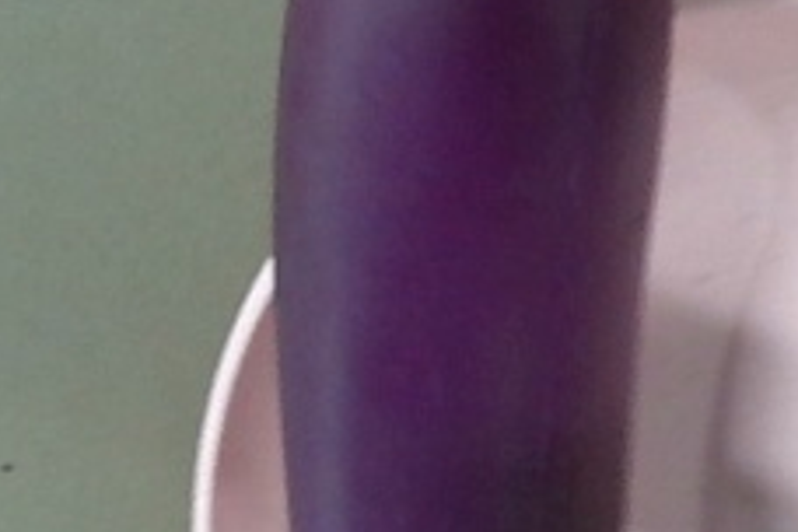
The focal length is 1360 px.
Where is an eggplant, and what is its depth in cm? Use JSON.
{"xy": [467, 411], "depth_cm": 12.9}
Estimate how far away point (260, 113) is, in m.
0.210
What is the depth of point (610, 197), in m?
0.125
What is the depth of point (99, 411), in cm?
24.2
